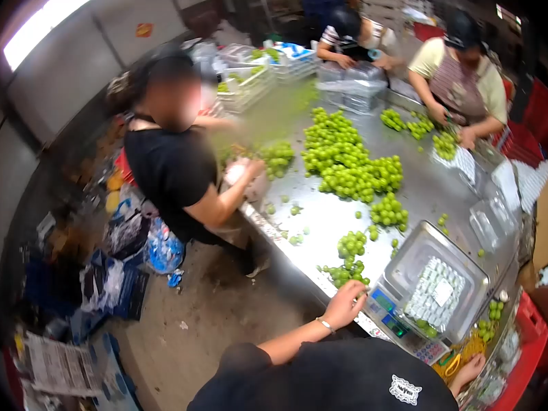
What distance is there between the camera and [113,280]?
51.00 inches

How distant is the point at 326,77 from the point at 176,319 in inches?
77.12

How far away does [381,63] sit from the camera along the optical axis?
0.80 metres

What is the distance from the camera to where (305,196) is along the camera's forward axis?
2.602 feet

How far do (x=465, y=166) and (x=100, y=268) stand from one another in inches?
120.20

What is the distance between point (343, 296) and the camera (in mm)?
413

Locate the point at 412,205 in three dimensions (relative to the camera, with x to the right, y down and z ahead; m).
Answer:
(0.525, -0.007, 0.675)

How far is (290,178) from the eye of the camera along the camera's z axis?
861mm

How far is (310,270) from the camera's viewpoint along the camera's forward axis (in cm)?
57.0

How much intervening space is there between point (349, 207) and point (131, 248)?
6.384 feet

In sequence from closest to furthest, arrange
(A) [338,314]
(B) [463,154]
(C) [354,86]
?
(A) [338,314] < (B) [463,154] < (C) [354,86]

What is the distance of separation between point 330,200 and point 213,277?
1200mm

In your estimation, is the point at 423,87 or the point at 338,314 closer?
the point at 338,314

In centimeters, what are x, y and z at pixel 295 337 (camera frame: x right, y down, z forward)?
(4.4, 27.5, 37.5)

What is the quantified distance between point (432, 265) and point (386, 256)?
0.706ft

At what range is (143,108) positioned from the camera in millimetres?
484

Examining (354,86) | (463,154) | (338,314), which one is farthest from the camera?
(354,86)

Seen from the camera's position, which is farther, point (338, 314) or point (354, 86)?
point (354, 86)

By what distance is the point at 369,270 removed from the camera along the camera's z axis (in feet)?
1.87

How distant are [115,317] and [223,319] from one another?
1222 millimetres

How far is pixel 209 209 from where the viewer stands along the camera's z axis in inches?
22.49

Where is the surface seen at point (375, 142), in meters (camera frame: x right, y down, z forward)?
(0.612, -0.386, 1.126)
